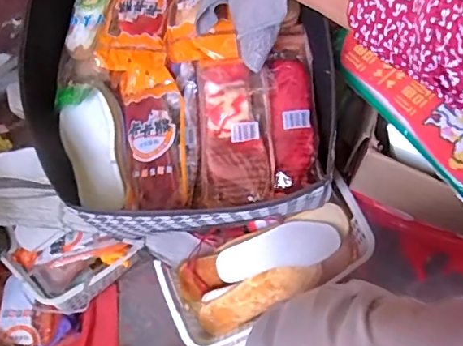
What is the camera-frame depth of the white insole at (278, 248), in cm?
69.1
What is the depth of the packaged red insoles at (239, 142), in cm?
57.6
